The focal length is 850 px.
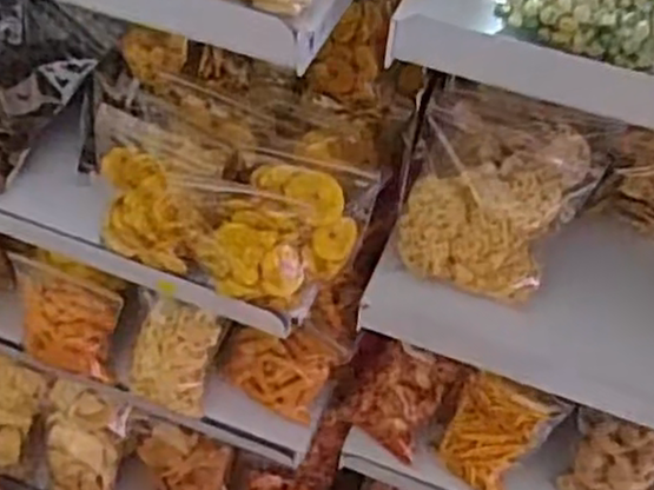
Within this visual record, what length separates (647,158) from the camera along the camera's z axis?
765 mm

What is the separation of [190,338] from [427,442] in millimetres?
296

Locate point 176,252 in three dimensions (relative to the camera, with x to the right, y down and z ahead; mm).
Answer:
(-130, 7, 728)

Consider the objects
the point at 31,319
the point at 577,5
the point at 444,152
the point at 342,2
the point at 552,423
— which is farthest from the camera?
the point at 31,319

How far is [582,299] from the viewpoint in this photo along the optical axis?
2.600 feet

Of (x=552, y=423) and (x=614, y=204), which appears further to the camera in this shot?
(x=552, y=423)

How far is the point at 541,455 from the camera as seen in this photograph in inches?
37.21

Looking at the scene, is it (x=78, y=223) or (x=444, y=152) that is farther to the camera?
(x=78, y=223)

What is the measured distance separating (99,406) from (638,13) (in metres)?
0.982

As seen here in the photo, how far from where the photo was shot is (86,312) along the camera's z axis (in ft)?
3.190

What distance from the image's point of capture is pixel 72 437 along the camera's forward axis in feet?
4.150

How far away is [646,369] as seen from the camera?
78.6 centimetres

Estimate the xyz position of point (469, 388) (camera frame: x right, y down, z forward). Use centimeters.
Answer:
(15.4, 15.5, 91.9)

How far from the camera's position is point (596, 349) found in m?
0.782

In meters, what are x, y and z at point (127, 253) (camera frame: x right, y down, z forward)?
(-0.176, 0.008, 0.746)

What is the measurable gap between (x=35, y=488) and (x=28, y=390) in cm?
16.8

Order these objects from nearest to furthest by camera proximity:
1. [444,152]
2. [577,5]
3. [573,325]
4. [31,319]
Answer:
[577,5] < [444,152] < [573,325] < [31,319]

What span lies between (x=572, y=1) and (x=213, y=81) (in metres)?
0.364

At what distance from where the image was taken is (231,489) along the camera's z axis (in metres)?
1.313

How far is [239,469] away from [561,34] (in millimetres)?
994

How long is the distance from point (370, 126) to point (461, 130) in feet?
0.328

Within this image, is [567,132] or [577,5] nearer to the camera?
[577,5]

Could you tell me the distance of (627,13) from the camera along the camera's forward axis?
1.498ft
